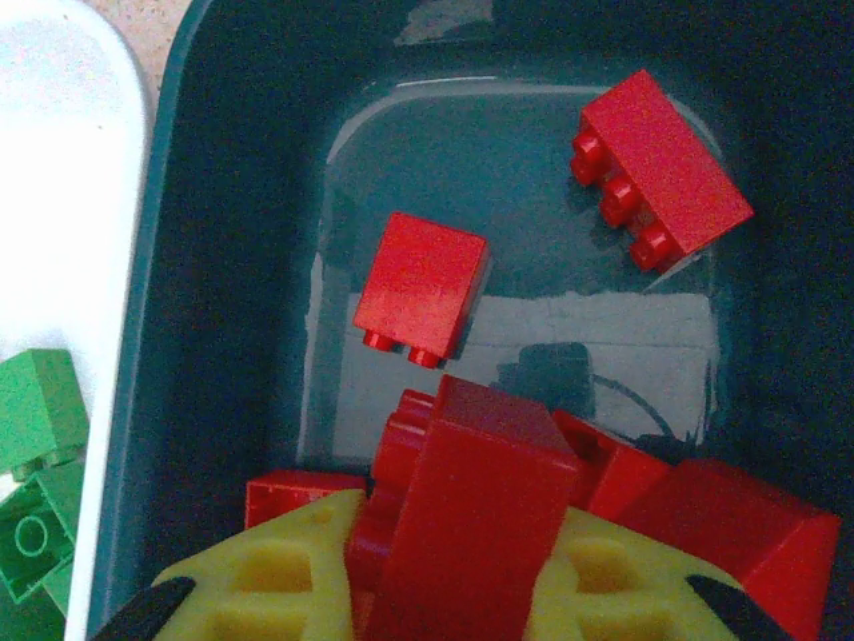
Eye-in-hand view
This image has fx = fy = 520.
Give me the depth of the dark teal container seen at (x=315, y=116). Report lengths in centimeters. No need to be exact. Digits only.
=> 17
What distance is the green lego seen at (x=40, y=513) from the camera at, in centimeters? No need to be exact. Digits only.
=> 17
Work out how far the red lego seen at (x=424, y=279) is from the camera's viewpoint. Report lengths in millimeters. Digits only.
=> 158
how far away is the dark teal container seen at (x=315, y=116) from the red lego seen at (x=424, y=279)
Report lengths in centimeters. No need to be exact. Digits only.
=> 7
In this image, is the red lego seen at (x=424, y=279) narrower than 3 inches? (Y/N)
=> Y
